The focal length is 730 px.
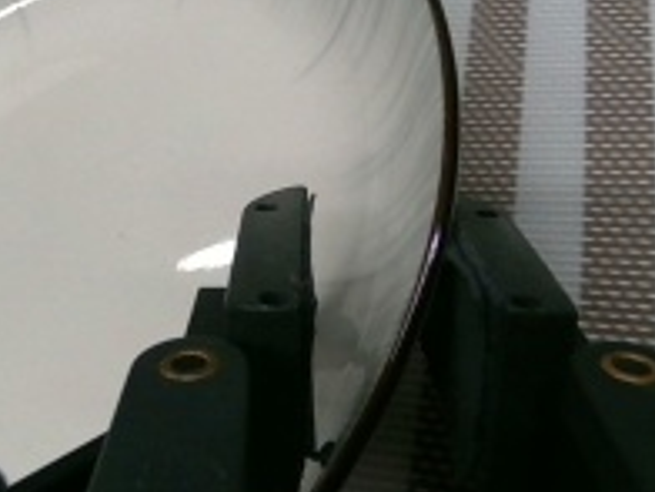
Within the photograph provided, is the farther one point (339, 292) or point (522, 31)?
point (522, 31)

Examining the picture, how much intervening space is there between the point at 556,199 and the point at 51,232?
103 millimetres

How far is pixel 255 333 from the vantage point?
7.4cm

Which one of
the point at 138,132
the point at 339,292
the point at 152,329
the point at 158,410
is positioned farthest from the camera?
the point at 138,132

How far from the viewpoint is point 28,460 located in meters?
0.122

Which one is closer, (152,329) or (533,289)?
(533,289)

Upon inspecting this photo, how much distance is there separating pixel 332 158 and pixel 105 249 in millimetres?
53

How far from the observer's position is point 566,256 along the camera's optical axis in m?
0.120

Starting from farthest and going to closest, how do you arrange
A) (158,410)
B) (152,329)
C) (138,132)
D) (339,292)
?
(138,132), (152,329), (339,292), (158,410)

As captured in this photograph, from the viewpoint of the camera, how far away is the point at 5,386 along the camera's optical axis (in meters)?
0.134

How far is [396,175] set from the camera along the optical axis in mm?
108

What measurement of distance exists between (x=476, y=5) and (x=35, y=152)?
0.345ft

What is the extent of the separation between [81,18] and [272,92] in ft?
0.198

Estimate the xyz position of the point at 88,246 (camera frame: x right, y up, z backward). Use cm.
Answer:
(-4.9, 0.0, -14.9)

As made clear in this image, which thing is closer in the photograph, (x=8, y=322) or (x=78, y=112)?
(x=8, y=322)

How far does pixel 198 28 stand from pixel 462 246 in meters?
0.100

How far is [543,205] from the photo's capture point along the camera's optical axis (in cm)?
12.6

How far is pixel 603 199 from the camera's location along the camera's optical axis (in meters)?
0.123

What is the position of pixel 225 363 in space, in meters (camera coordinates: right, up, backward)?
(-0.010, -0.011, -0.069)

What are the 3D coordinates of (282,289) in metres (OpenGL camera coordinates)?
(-0.005, -0.005, -0.077)

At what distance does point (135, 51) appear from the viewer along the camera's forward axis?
0.166 meters

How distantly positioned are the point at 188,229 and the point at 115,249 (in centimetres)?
1.7

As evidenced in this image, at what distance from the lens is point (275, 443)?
0.077m
